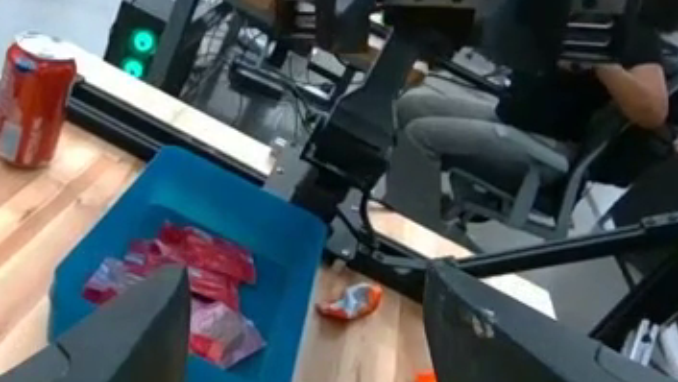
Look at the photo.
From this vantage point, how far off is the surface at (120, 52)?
2.166 m
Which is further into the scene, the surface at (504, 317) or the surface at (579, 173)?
The surface at (579, 173)
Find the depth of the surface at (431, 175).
2.114 m
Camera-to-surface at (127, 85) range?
0.807 m
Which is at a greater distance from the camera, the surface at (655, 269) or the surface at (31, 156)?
The surface at (655, 269)
